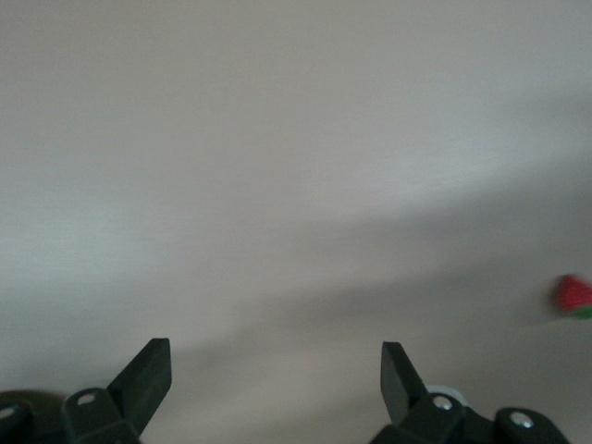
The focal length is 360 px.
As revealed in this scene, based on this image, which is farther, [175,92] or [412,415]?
[175,92]

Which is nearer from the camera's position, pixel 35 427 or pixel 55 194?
pixel 35 427

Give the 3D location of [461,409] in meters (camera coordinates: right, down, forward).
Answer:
(0.046, 0.052, 0.101)

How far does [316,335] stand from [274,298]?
45 millimetres

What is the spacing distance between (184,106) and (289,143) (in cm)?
8.7

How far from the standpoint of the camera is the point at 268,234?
28.3cm

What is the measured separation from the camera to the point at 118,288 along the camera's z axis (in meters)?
0.270

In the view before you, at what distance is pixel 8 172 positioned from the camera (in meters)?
0.264

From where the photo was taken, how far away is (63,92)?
269 mm

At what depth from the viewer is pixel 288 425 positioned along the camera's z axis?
280 millimetres

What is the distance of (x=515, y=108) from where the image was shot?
1.023 feet

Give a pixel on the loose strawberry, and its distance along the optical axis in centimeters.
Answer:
(572,294), 30.5 centimeters

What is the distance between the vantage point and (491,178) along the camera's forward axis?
1.007 ft

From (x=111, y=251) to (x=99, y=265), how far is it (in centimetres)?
1.4

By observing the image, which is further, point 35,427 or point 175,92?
point 175,92

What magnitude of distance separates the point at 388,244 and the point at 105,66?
0.262 metres

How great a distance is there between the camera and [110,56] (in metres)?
0.274

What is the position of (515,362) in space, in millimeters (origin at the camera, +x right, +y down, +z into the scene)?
(185, 116, 303)
